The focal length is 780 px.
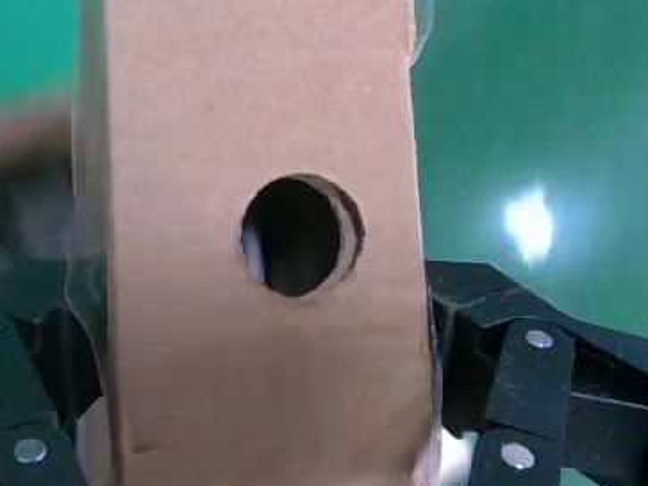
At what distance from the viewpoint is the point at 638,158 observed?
768 mm

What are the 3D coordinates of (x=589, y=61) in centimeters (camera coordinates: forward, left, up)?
(75.2, -24.1, 16.8)

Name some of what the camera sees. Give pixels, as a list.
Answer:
- box [249,38]

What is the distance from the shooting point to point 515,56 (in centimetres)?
73.3

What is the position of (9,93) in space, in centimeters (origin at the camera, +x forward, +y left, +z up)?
(55.5, 23.7, 11.2)

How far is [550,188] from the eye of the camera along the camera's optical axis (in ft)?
2.442

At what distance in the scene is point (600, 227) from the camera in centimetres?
75.9

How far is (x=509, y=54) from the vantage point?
731mm

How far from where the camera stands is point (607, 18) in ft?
2.480

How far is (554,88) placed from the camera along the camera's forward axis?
2.439 ft

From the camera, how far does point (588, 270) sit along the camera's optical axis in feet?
2.480
